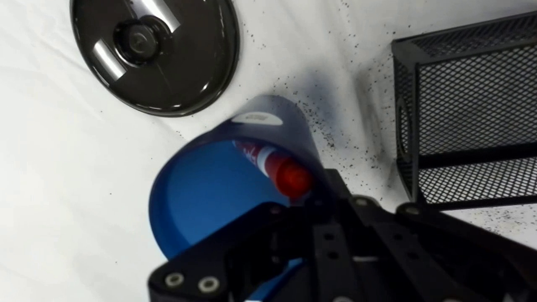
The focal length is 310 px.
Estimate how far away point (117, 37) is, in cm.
19.0
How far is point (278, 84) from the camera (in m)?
0.226
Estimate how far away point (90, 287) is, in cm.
36.9
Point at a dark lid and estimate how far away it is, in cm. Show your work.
Pixel: (180, 71)
Endpoints: (83, 58), (238, 58)
Size in the image = 238 − 83 = 155 px
True size ≈ 10.9 cm
Depth = focal length × true size / size in the image = 310 × 10.9 / 155 = 21.8 cm
